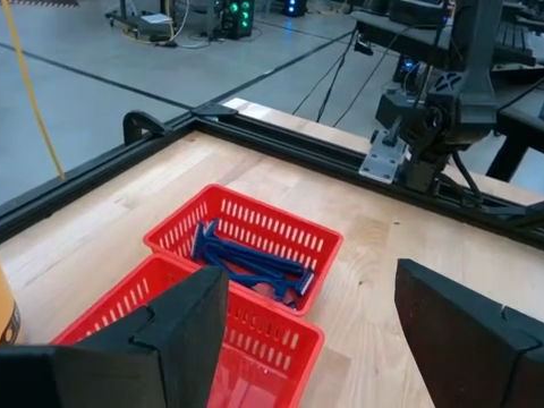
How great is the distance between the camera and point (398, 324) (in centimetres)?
34.8

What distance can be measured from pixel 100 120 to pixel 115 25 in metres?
2.700

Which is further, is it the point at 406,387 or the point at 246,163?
the point at 246,163

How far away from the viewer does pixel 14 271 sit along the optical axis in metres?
0.342

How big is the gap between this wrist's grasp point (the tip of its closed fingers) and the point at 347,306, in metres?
0.270

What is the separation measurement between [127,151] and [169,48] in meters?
4.002

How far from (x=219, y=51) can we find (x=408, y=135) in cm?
409.9

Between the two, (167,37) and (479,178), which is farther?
(167,37)

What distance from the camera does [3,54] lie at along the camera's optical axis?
10.558 ft

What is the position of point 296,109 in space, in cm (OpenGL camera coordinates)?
(20.2, 78.2, -304.2)

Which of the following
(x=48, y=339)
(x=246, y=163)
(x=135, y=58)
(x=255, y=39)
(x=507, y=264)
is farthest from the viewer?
(x=255, y=39)

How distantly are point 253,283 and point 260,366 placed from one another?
0.084m

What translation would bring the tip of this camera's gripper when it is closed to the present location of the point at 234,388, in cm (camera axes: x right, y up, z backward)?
(-4.0, -12.0, -16.8)

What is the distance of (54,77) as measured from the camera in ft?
9.809

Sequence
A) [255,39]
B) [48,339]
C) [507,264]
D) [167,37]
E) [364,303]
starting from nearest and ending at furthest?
[48,339] < [364,303] < [507,264] < [167,37] < [255,39]

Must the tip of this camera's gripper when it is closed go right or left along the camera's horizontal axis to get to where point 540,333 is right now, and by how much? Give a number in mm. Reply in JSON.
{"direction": "right", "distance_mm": 36}

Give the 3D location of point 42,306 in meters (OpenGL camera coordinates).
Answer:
(-0.198, -0.089, -0.316)

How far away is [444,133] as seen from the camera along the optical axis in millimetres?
455

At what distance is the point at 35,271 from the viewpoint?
344 mm

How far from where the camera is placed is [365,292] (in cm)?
37.7

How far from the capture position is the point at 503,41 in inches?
30.58

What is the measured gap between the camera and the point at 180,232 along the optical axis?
1.166ft

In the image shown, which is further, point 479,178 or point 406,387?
point 479,178

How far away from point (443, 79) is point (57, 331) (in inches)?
19.62

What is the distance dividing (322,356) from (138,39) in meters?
4.611

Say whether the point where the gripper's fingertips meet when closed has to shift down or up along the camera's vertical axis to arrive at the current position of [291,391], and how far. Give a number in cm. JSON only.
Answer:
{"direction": "down", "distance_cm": 10.4}

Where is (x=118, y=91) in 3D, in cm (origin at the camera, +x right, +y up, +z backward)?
(-122.1, 89.7, -292.9)
